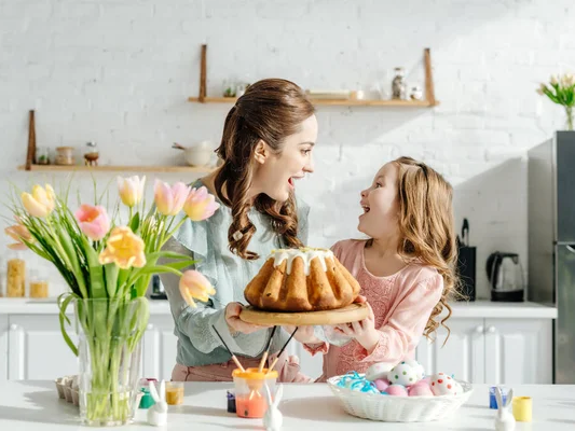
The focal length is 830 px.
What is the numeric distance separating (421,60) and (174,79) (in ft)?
4.47

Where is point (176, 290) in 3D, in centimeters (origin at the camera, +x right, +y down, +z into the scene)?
(-28, 19, 207)

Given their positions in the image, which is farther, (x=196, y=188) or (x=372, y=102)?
(x=372, y=102)

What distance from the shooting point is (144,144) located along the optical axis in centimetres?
455

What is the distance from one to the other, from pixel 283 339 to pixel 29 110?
2.84m

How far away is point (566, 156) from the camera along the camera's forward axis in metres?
4.03

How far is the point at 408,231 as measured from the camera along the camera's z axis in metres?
2.42

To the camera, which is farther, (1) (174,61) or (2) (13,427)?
(1) (174,61)

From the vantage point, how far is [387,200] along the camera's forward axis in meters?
2.47

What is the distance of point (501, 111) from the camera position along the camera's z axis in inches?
180

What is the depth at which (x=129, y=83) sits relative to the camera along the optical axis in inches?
179

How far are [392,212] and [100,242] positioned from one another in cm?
107

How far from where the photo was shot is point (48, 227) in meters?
1.63

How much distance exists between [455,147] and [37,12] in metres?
2.40

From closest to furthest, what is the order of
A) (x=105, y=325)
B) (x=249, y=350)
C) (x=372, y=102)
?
(x=105, y=325)
(x=249, y=350)
(x=372, y=102)

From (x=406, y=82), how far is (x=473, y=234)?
917 mm

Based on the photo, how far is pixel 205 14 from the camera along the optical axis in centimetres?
457

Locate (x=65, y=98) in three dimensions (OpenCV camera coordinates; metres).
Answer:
(-1.21, -0.64, 4.55)

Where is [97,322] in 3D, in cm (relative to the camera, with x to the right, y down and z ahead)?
(-36, 21, 160)

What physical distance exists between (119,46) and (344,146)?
4.41ft

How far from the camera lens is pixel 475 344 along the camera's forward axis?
4.02 metres

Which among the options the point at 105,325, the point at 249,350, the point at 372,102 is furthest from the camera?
the point at 372,102
